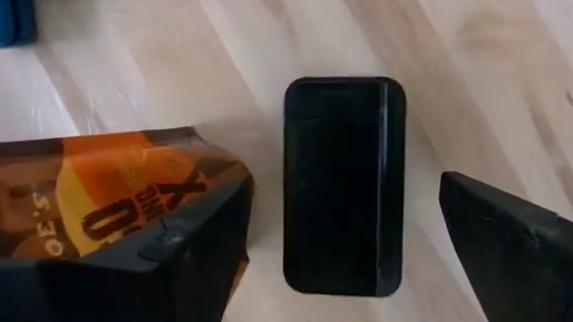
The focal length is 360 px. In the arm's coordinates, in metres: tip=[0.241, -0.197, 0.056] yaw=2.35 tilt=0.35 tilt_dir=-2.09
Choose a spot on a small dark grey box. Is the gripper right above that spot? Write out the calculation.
Small dark grey box: pixel (343, 183)
Spot straight below the gripper: (347, 187)
Error right in the picture ≈ -0.001 m
Error up in the picture ≈ 0.005 m
Picture right, in the arm's axes = (cos(yaw), sin(yaw)) = (cos(2.35), sin(2.35)) = (-0.703, 0.711)
Picture up, in the arm's axes = (-sin(yaw), cos(yaw)) = (-0.711, -0.703)
Move = error right * picture right + error up * picture up = -0.001 * (-0.703, 0.711) + 0.005 * (-0.711, -0.703) = (-0.003, -0.004) m
New position = tip + move = (0.241, -0.197) + (-0.003, -0.004) = (0.238, -0.201) m
Distance to move = sqrt((-0.003)^2 + (-0.004)^2) = 0.005 m
Lined up (within 0.02 m)? 0.005 < 0.02, so yes
